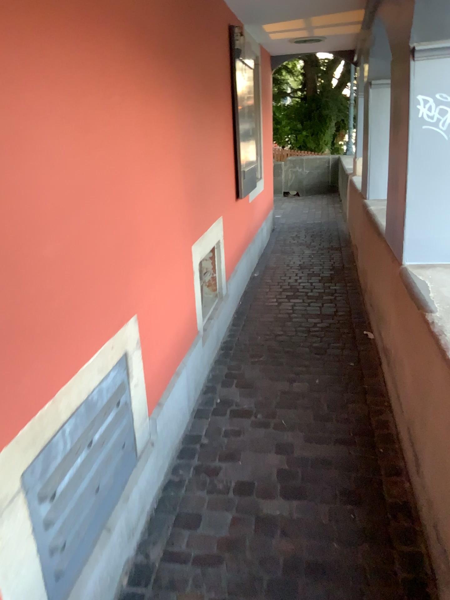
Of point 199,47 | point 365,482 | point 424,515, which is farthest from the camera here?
point 199,47

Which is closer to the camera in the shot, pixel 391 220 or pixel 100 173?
pixel 100 173

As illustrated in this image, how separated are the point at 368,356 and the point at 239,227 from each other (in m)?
1.81

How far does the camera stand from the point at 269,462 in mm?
2156

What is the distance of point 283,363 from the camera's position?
3057 millimetres

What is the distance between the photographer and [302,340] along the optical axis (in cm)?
337

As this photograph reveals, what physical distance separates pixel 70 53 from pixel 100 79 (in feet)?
0.63

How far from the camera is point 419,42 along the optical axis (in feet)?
6.59

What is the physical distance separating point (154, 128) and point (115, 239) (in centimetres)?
67

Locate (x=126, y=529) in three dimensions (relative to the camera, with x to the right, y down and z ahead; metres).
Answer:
(-0.32, 0.77, 1.63)

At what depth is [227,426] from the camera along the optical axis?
8.00 feet

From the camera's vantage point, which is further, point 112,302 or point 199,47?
point 199,47

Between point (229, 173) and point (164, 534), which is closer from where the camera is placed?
point (164, 534)

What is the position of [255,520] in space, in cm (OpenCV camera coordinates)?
(12, 83, 184)

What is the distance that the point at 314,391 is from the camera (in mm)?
2697

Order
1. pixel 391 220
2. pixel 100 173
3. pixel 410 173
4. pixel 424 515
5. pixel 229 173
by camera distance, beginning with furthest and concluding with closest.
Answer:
pixel 229 173, pixel 391 220, pixel 410 173, pixel 424 515, pixel 100 173

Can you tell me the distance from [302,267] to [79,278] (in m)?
3.80

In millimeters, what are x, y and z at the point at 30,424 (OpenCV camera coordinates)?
(-440, 298, 1143)

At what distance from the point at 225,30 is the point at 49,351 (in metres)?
3.09

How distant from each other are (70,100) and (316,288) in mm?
3290

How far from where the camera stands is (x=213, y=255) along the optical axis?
3293 mm

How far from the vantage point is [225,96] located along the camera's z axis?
12.0 feet

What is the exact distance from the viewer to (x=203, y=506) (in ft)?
6.32
